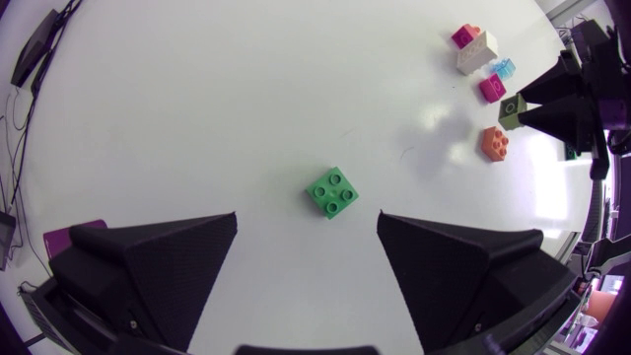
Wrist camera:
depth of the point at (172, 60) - 20.2 centimetres
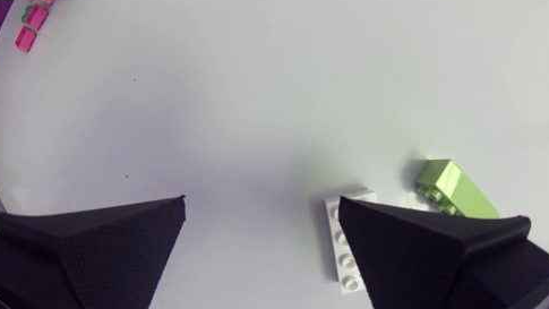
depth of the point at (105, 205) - 18.9 centimetres
